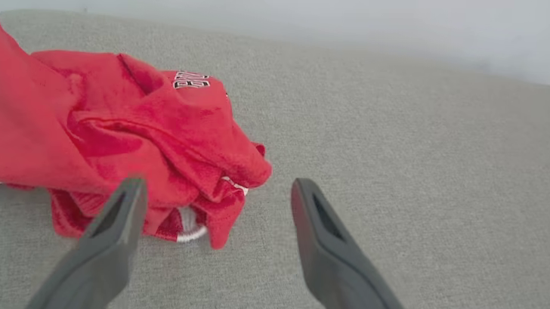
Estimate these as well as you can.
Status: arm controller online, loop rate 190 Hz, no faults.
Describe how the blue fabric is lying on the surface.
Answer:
The fabric is red, not blue, and it lies crumpled in a loose heap.
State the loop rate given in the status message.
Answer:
The loop rate is 190 Hz.
distance camera the spot at column 421, row 226
(Unit: inches)
Answer:
Seen from the camera, the spot at column 421, row 226 lies at a depth of 11.3 inches.
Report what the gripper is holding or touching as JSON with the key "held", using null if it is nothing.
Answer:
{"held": null}
How much distance separates the camera from the point at column 193, row 283, in inches?
Answer:
The camera is separated from the point at column 193, row 283 by 8.4 inches.
does the point at column 515, row 267 sit closer to the lens than the point at column 63, row 168 does
(yes/no)
Answer:
No.
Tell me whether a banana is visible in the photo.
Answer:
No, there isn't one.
